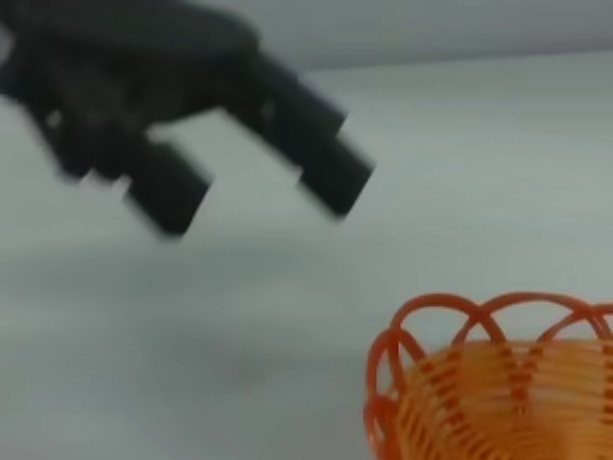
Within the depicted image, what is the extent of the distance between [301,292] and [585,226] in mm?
145

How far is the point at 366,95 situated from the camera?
810 mm

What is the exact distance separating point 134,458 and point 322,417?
0.062 metres

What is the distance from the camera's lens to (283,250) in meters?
0.559

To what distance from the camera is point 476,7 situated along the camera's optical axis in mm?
887

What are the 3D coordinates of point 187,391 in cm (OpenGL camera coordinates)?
(-4.0, -5.4, -43.9)

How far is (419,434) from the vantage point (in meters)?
0.350

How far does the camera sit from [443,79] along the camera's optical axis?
33.32 inches

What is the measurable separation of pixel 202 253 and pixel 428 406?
0.210 meters

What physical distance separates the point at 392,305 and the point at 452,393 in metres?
0.132

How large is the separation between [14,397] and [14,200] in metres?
0.206

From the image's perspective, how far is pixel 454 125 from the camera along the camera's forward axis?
0.744 metres

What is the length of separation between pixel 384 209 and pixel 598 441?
25.1 cm

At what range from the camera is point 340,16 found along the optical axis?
0.866 metres

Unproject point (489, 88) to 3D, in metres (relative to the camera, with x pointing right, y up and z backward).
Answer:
(0.113, 0.088, -0.827)

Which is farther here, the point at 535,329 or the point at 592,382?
the point at 535,329

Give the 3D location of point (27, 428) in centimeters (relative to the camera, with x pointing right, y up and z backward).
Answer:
(-8.8, -6.2, -41.4)

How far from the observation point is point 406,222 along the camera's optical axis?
59.4 cm

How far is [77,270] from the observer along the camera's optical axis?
0.538 m
